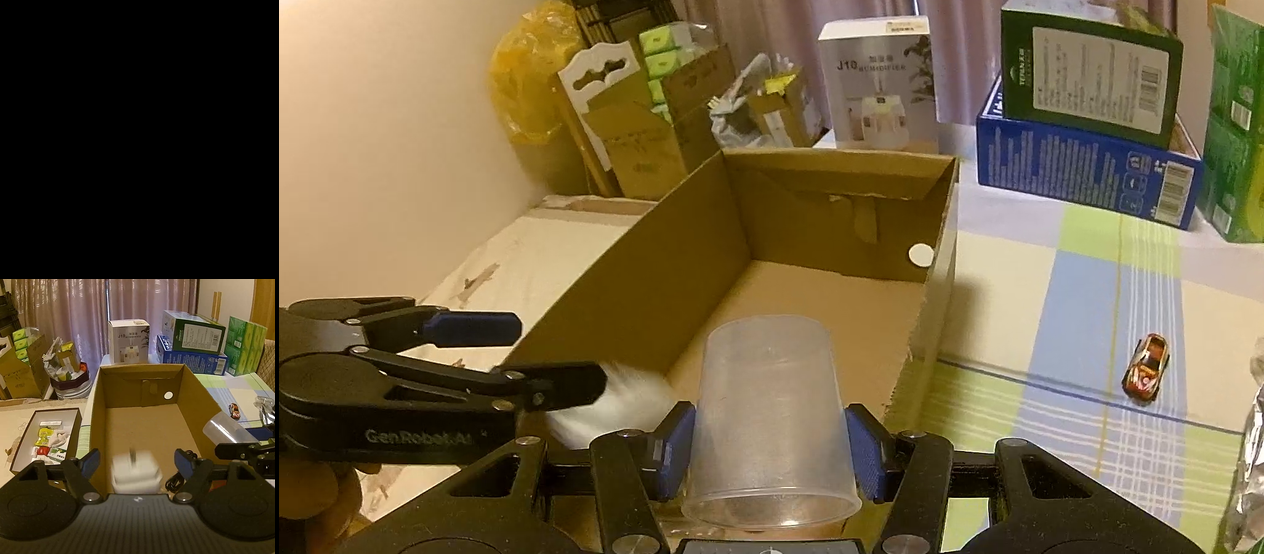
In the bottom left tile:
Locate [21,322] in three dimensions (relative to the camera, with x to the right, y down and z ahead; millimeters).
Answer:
(-1279, -1025, 1143)

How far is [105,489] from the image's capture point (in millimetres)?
259

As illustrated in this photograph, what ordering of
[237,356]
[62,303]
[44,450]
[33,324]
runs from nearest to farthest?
[237,356] → [44,450] → [62,303] → [33,324]

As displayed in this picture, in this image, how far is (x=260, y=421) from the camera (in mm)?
404

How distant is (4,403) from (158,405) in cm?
113.7

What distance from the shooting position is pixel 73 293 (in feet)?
3.425

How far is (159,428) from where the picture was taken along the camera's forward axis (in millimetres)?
385

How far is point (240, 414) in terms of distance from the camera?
0.431 metres

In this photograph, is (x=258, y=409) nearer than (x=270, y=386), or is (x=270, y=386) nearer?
(x=258, y=409)

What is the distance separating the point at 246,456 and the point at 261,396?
1.563 ft

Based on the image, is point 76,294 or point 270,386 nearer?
point 270,386

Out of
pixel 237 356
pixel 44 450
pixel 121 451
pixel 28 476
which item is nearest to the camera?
pixel 28 476

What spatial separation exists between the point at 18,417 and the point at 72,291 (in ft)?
3.952

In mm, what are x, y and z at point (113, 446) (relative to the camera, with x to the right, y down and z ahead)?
(-54, 66, 344)

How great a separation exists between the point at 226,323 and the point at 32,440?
4.321 ft

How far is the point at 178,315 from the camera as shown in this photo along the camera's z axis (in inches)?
20.18

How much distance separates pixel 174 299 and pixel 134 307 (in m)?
0.388

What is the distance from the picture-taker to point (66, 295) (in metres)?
1.047

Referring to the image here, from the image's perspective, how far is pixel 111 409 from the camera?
431mm

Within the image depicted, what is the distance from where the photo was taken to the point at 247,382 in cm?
57.9

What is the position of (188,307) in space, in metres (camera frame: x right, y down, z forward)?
(0.485, -1.030, 1.170)

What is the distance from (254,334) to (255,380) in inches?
8.96

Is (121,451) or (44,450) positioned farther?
(44,450)
